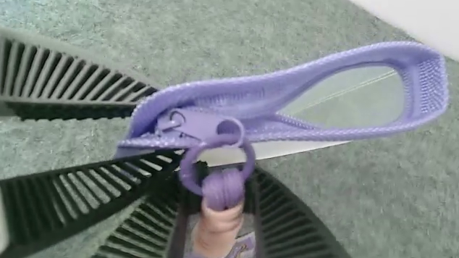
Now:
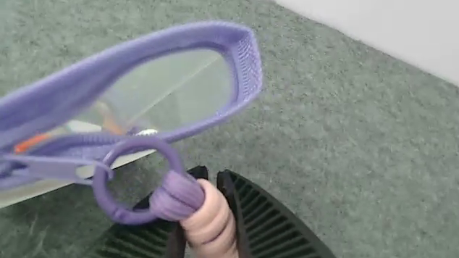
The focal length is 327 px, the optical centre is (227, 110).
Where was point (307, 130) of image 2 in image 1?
[426, 168]
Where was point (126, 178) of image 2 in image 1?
hidden
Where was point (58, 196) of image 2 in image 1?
hidden
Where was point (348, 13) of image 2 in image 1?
out of view
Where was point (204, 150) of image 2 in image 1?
[317, 165]
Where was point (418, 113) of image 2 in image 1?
out of view
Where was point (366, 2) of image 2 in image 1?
out of view
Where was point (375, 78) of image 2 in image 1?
out of view
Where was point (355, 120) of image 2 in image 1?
out of view
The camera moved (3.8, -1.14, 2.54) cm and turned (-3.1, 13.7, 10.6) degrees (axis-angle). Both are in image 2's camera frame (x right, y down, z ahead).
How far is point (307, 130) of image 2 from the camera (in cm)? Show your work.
Same point in image 1: (426, 168)
Lens distortion: small
Without the rotation = (426, 168) rotated by (3.1, -13.7, -10.6) degrees = (335, 118)
Disparity in x = 335 − 307 = 28 px
Pixels from centre = 335 − 227 = 108 px
Depth = (focal length × move right − pixels from centre × move ahead) ÷ disparity = (327 × 3.8 − 108 × 2.54) ÷ 28 = (1242.6 − 274.32) ÷ 28 = 968.28 ÷ 28 = 34.6 cm
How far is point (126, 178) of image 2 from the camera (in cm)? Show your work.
Same point in image 1: hidden, so can't triangulate
Estimated depth ≈ 28.4 cm
